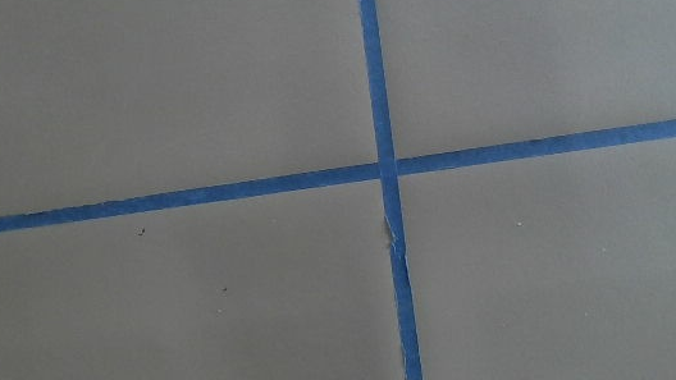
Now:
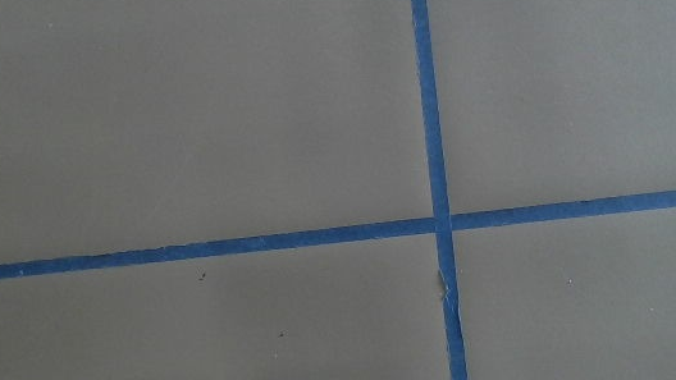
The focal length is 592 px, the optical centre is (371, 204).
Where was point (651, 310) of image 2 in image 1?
[602, 251]
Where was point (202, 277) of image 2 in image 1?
[142, 232]
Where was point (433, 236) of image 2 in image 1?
[378, 182]
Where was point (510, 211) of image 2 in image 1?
[456, 154]
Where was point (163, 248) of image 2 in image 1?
[101, 204]
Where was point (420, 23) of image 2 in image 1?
out of view
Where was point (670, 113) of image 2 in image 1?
[620, 46]
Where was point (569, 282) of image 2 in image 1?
[518, 225]
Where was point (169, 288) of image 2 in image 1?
[109, 245]
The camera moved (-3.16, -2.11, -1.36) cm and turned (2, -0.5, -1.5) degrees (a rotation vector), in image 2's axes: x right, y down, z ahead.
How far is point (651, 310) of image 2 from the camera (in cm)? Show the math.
Same point in image 1: (602, 251)
Lens distortion: small
Corrected for the turn = (602, 251) rotated by (-2, 0.5, 1.5) degrees = (607, 278)
Disparity in x = 607 - 651 = -44 px
Pixels from centre = 607 - 371 = 236 px
Depth = (focal length * move right - pixels from centre * move ahead) / disparity = (592 * (-3.16) - 236 * (-1.36)) / (-44) = (-1870.72 - (-320.96)) / (-44) = -1549.76 / (-44) = 35.2 cm
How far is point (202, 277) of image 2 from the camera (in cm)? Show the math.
Same point in image 1: (142, 232)
Lens distortion: small
Corrected for the turn = (142, 232) rotated by (-2, 0.5, 1.5) degrees = (147, 247)
Disparity in x = 147 - 202 = -55 px
Pixels from centre = 147 - 371 = -224 px
Depth = (focal length * move right - pixels from centre * move ahead) / disparity = (592 * (-3.16) - (-224) * (-1.36)) / (-55) = (-1870.72 - 304.64) / (-55) = -2175.36 / (-55) = 39.6 cm
